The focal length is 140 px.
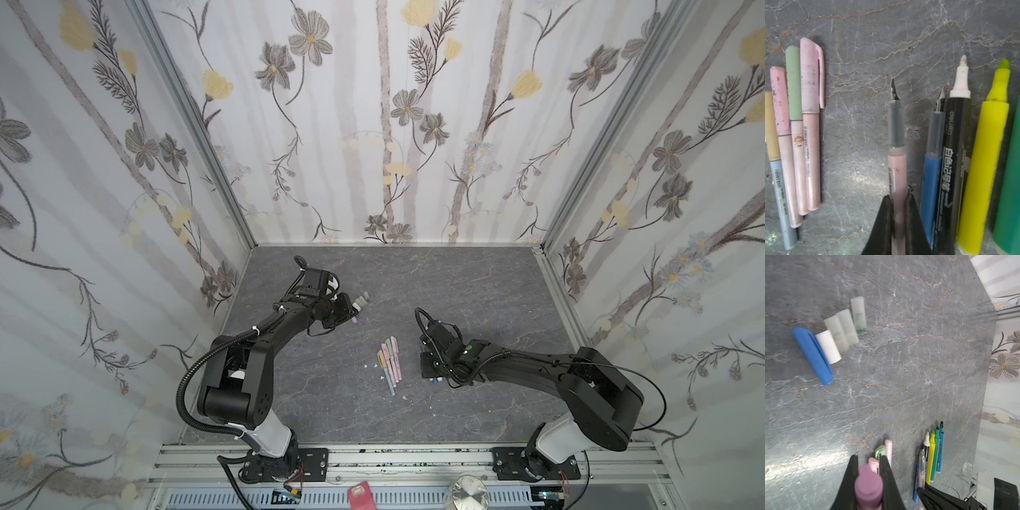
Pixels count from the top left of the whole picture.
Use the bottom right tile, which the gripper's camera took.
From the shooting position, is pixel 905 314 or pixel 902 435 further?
pixel 902 435

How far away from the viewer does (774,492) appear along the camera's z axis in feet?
0.408

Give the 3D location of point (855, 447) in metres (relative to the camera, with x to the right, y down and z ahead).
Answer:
(-0.053, 0.085, 0.193)

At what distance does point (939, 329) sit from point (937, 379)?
10.1cm

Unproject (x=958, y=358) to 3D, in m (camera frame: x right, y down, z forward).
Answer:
(0.173, -0.059, 0.418)

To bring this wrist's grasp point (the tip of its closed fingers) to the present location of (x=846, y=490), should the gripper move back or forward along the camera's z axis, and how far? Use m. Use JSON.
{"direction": "back", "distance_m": 0.035}

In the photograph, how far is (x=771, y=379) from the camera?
0.371 ft

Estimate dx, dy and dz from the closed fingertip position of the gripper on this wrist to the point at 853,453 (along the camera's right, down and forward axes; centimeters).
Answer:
(-3.8, 4.2, 9.9)

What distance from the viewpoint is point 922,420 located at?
31.6 cm

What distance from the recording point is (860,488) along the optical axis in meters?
0.061

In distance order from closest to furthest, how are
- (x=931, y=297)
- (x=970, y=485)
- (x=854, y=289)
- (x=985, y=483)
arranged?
(x=854, y=289) → (x=985, y=483) → (x=931, y=297) → (x=970, y=485)

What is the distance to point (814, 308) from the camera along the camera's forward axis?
0.134 metres

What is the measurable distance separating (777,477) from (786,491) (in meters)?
0.020

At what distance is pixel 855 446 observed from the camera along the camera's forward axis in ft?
0.635

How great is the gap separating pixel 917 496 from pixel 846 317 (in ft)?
1.169

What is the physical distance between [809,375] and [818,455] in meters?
0.088

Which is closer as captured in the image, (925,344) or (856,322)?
(856,322)

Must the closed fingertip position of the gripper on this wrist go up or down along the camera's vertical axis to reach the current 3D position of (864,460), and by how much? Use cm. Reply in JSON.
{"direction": "down", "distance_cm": 5.9}

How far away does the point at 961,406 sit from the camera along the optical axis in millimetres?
473

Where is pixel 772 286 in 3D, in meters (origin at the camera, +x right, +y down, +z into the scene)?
(-0.104, -0.078, 0.107)

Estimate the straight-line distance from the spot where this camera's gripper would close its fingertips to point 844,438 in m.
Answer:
0.099

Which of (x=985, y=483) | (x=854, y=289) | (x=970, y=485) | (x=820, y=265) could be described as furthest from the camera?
(x=970, y=485)

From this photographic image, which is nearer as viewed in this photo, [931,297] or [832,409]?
[832,409]

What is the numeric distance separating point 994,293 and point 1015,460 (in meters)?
0.616

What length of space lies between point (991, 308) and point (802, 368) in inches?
26.49

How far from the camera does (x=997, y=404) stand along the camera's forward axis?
2.320ft

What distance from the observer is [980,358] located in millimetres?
551
